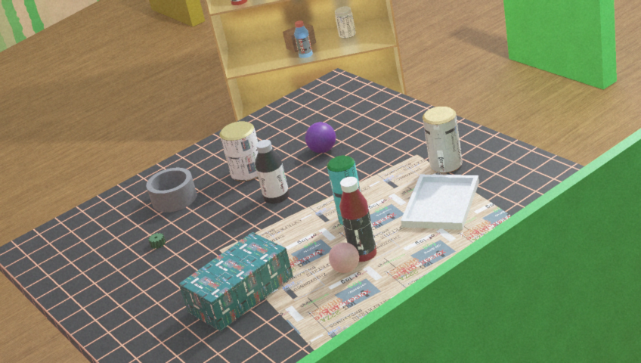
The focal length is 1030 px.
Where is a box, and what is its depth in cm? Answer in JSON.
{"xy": [236, 280], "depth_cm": 179.3}
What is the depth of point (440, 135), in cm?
202.7
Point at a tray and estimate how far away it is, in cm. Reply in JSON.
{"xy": [441, 202], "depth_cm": 199.1}
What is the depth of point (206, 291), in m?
1.78
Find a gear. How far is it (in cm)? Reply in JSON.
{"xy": [156, 240], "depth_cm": 203.7}
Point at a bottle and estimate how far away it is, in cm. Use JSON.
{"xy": [357, 219], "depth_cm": 183.3}
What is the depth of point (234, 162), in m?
2.17
